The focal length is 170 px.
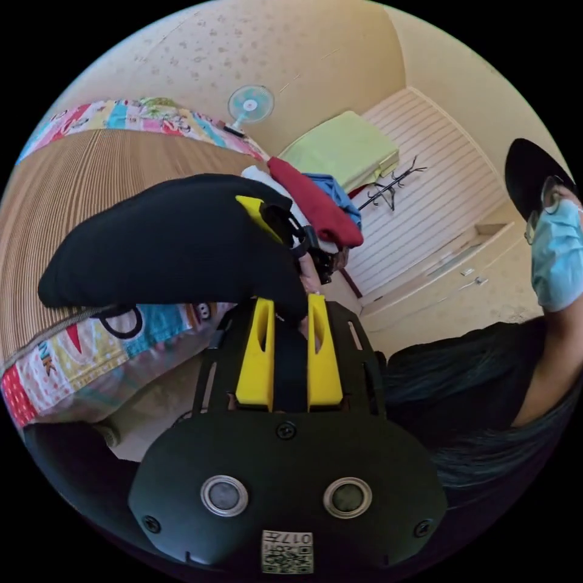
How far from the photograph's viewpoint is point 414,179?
164.2 cm

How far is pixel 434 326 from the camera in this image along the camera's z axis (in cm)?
78.5

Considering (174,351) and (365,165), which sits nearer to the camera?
(174,351)

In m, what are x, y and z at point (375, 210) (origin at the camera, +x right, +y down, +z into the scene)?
(1.138, -1.200, 2.053)

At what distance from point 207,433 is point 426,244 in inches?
108.91

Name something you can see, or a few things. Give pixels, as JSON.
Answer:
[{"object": "black thermal shirt", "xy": [169, 242]}, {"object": "woven mat", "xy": [55, 200]}, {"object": "bed", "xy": [92, 358]}]

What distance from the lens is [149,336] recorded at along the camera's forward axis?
0.694 ft

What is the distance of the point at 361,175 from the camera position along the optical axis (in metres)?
1.67

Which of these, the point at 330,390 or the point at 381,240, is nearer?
the point at 330,390

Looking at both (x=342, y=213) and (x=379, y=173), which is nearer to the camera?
(x=342, y=213)

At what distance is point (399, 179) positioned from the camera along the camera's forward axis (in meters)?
1.60

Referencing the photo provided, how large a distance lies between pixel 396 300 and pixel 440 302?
66.0cm

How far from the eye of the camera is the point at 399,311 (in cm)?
130.0

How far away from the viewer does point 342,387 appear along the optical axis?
0.214 feet

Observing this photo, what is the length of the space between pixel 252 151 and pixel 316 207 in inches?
41.92

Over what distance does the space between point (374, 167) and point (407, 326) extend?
1.87 m

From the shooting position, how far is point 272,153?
1774mm

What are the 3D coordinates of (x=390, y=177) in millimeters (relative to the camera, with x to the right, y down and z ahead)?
(1282, -1563, 1711)
